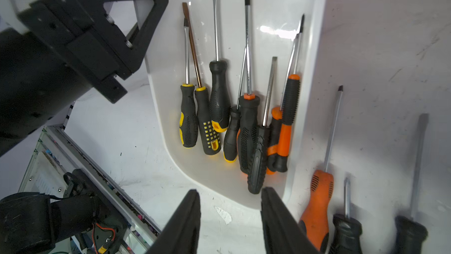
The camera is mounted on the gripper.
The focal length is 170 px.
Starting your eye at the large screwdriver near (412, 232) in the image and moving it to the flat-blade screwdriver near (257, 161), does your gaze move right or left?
left
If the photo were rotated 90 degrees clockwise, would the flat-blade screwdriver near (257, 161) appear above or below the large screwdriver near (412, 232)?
above
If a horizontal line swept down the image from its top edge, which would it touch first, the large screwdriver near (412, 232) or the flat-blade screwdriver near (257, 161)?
the flat-blade screwdriver
